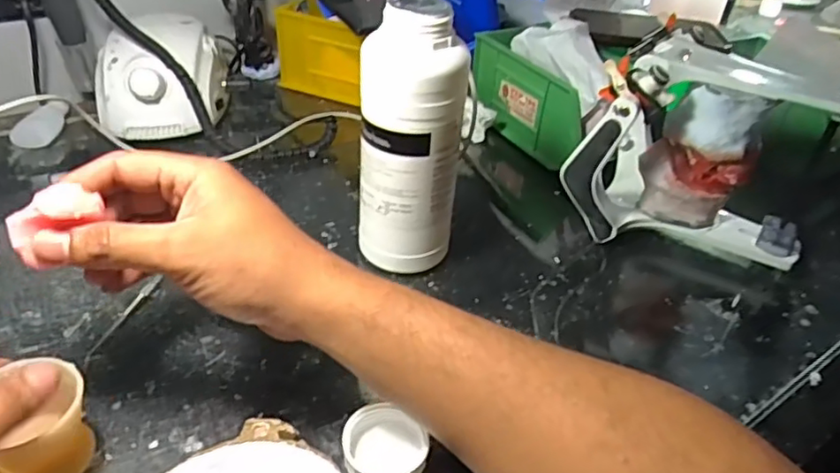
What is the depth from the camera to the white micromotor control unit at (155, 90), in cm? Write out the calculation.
Edge pixels: (94, 76), (226, 76)
True span across the view ≈ 12.5 cm
Span in the image = 226 - 94 = 132 px
Focal length ≈ 610 px
Depth = focal length · true span / span in the image = 610 · 12.5 / 132 = 57.8 cm
